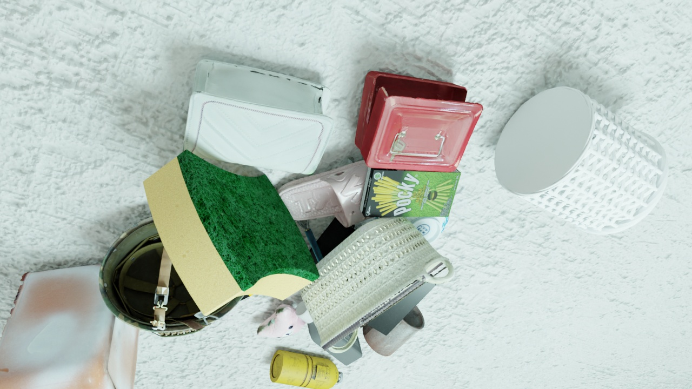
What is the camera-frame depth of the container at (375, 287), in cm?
82.3
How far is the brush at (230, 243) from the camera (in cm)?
70.8
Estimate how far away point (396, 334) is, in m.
1.020
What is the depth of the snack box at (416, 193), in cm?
78.1
